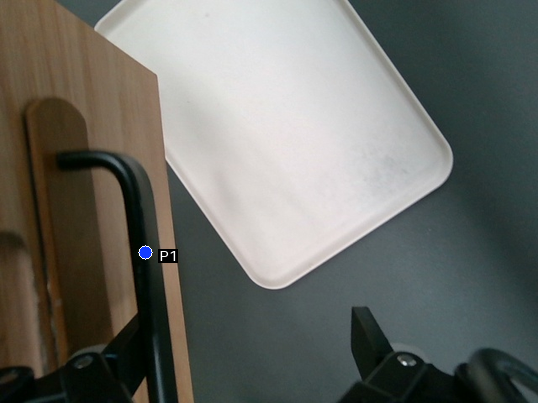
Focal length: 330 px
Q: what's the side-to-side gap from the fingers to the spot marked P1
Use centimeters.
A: 3.9 centimetres left
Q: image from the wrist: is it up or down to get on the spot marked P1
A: Up
